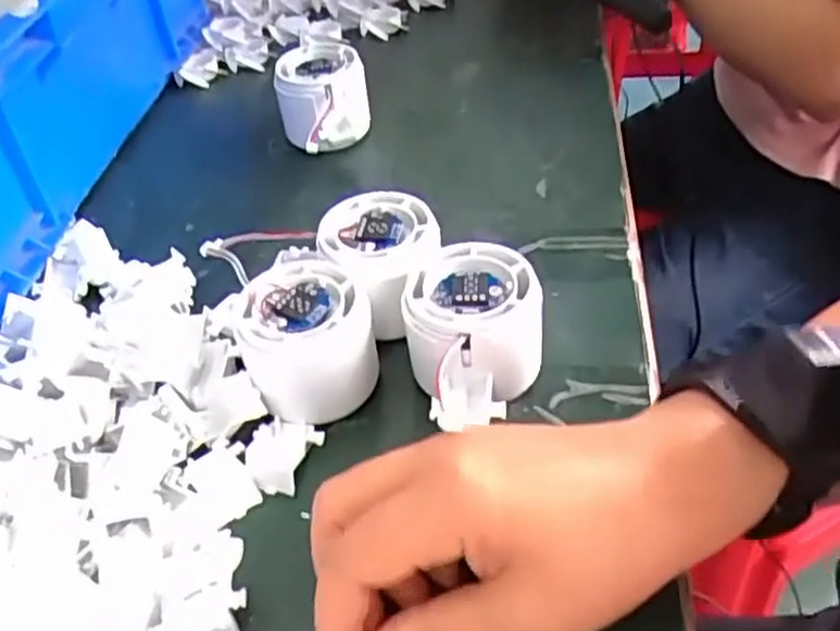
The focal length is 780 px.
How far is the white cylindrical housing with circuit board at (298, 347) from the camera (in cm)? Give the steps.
Edge pixels: (306, 250), (306, 424)
Real size ~ 7.7 cm
Apparent size = 424 - 250 = 174 px
Distance = focal length * real size / apparent size = 780 * 7.7 / 174 = 34.5 cm
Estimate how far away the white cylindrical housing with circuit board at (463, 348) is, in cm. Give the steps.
Edge pixels: (461, 242), (460, 430)
Real size ~ 8.1 cm
Apparent size = sqrt((461 - 460)**2 + (430 - 242)**2) = 188 px
Distance = focal length * real size / apparent size = 780 * 8.1 / 188 = 33.6 cm
